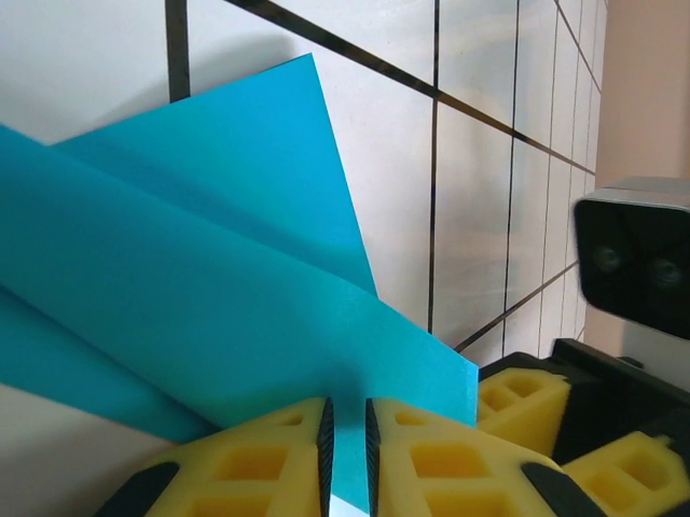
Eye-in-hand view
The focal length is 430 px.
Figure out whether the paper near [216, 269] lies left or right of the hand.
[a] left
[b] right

a

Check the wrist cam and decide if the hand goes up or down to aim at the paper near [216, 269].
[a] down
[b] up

b

